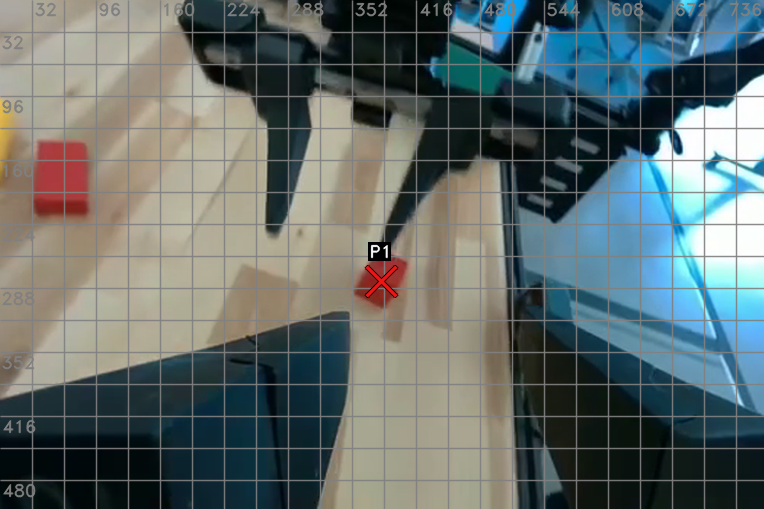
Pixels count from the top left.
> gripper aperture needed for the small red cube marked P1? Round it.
1 inch.
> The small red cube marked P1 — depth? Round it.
15 inches.
